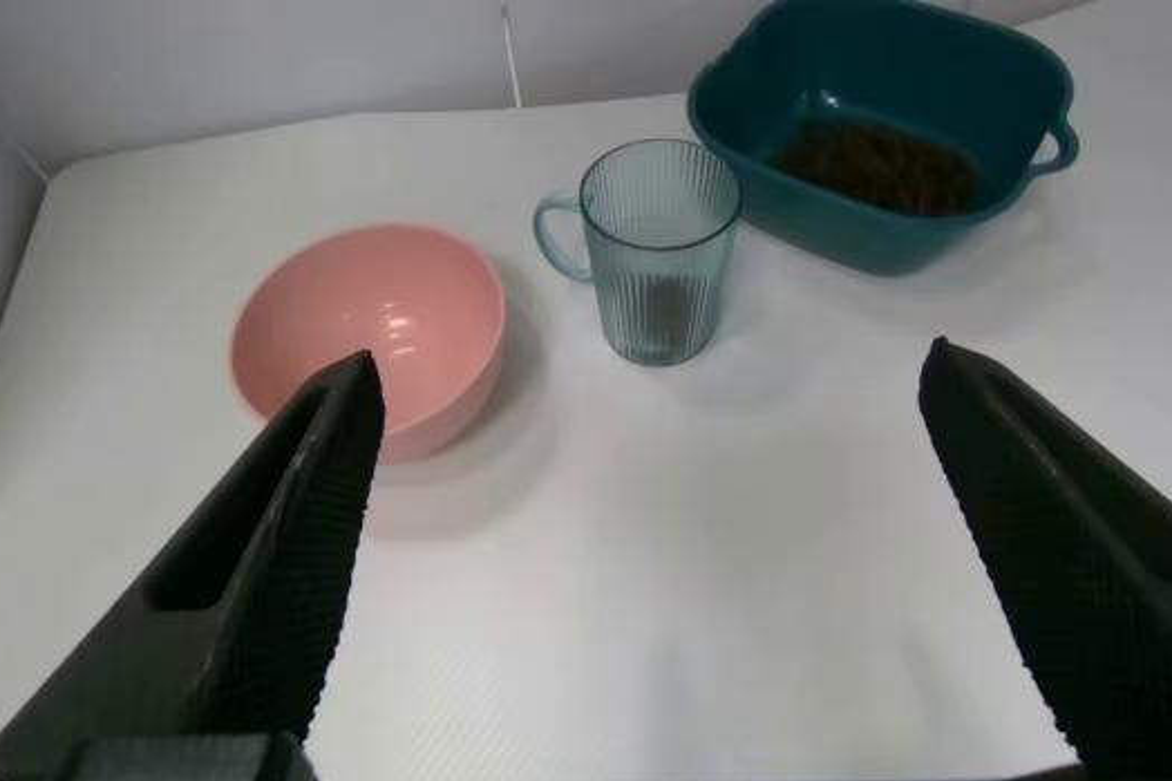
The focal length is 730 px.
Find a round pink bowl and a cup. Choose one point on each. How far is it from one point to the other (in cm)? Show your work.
Round pink bowl: at (392, 292), depth ≈ 44.9 cm
Cup: at (656, 200), depth ≈ 41.6 cm
Offset across the image ≈ 16.8 cm
Depth offset = 44.9 - 41.6 = 3.3 cm
Distance = sqrt(offset across the image^2 + depth offset^2) = sqrt(16.8^2 + 3.3^2) = 17.1 cm
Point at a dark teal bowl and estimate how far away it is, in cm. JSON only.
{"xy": [893, 63], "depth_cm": 51.5}
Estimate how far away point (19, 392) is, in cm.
46.1
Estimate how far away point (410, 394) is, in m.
0.44
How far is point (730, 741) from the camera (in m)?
0.32
